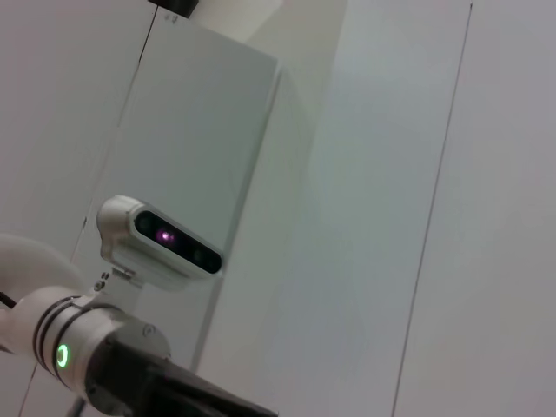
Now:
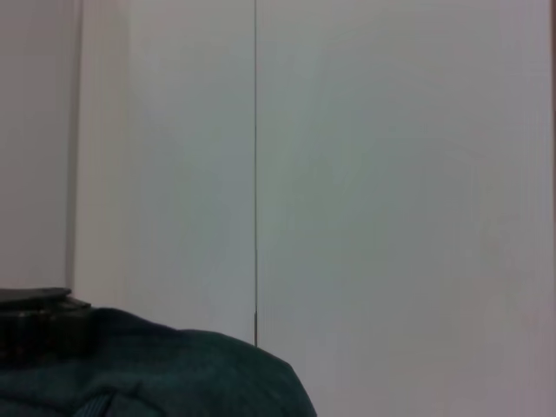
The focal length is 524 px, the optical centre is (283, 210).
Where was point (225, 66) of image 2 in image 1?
[405, 191]
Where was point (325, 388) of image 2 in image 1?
out of view
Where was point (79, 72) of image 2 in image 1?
[259, 164]
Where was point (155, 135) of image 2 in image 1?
[319, 238]
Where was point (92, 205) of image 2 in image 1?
[241, 285]
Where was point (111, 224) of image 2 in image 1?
[255, 309]
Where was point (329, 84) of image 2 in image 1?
[519, 235]
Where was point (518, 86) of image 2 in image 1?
out of view
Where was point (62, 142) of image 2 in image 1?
[229, 222]
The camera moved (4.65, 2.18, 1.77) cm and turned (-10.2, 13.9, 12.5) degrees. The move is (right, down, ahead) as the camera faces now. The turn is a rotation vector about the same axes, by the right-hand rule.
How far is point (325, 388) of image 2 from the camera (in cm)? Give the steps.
Match in image 1: out of view, so can't triangulate
Depth: about 56.3 cm
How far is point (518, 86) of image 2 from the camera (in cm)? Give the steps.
Match in image 1: out of view, so can't triangulate
Depth: about 41.9 cm
